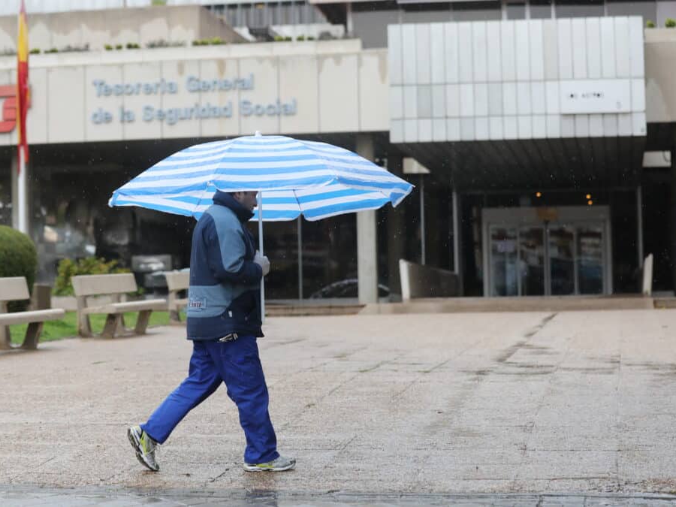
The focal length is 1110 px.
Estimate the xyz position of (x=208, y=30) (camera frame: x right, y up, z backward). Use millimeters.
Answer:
(-4100, 7060, -35173)

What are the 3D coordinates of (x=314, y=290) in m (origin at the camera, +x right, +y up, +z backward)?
(-0.74, -1.15, -34.74)

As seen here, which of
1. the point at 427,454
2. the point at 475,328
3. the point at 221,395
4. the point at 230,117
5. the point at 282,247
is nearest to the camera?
the point at 427,454

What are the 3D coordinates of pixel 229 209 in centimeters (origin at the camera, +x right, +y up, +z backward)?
(-60, 24, -610)

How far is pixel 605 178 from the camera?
36184mm

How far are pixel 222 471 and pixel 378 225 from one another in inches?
1147

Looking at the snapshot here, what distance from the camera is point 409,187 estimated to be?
7.78 meters

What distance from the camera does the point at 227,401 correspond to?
8798 millimetres

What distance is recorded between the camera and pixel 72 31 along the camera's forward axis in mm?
35415

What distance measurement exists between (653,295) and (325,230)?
10019mm

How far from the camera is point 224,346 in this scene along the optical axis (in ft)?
19.5

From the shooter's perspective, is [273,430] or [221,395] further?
[221,395]

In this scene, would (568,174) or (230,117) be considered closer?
(230,117)

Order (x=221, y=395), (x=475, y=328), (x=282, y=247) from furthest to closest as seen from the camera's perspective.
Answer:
(x=282, y=247), (x=475, y=328), (x=221, y=395)

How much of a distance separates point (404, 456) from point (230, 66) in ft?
79.6

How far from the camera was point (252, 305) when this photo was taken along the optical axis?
604 centimetres

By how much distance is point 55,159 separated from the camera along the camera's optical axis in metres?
34.6

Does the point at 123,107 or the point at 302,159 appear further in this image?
the point at 123,107

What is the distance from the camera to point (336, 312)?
2711 cm

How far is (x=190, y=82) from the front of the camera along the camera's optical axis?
29.8 meters

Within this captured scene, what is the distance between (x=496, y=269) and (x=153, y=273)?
37.9 ft

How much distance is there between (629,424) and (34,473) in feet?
12.2

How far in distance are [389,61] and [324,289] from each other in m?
9.42
